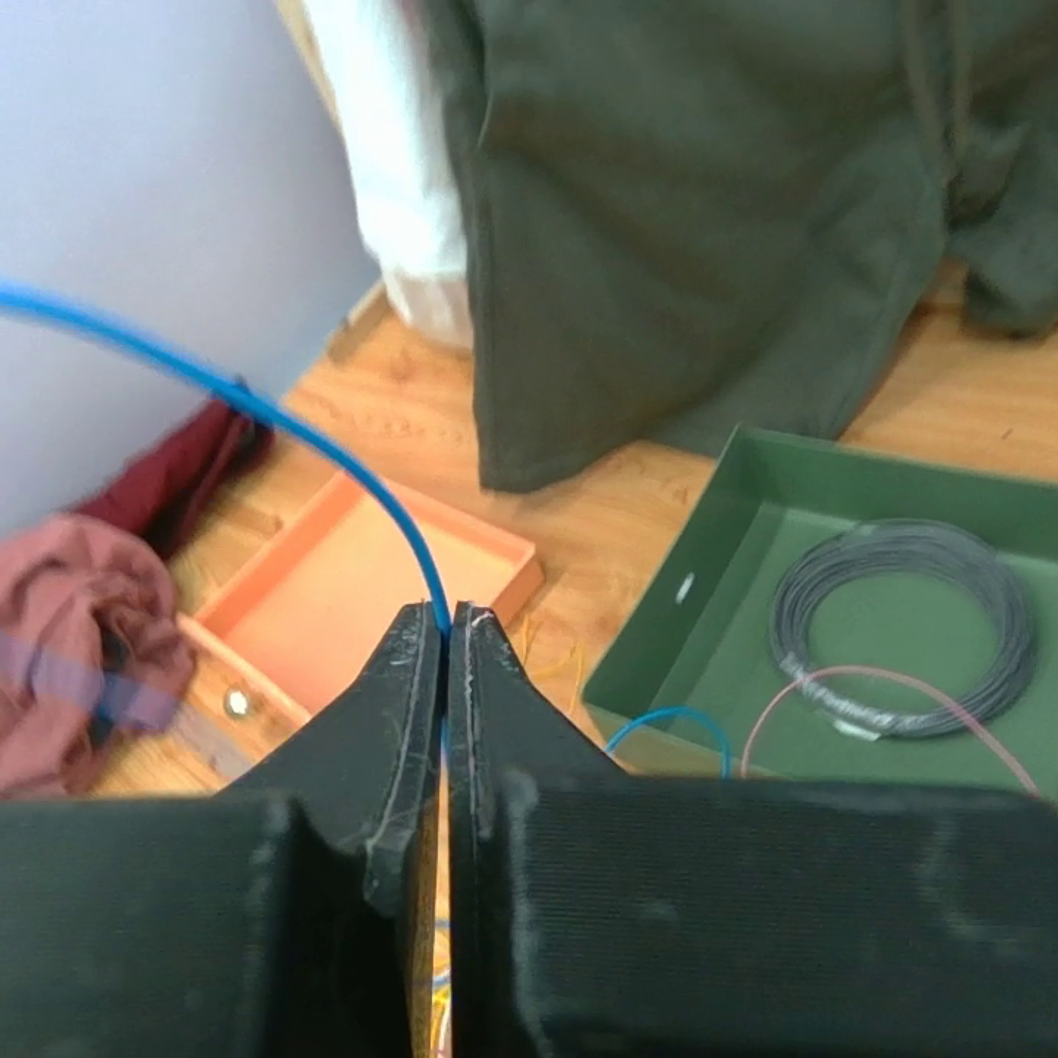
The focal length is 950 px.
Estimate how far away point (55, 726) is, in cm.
60.7
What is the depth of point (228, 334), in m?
0.848
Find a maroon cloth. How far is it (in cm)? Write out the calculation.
Location: (155, 501)
Opposite edges: (153, 448), (203, 508)
Span in pixels = sqrt((203 - 153)^2 + (508 - 448)^2) = 78 px
Real span ≈ 6.1 cm
Depth = focal length * real span / span in pixels = 950 * 6.1 / 78 = 74.3 cm
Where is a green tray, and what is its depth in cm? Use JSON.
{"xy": [795, 490], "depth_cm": 52.7}
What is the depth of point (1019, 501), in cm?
44.4
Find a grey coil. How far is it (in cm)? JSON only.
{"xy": [905, 545], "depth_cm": 48.6}
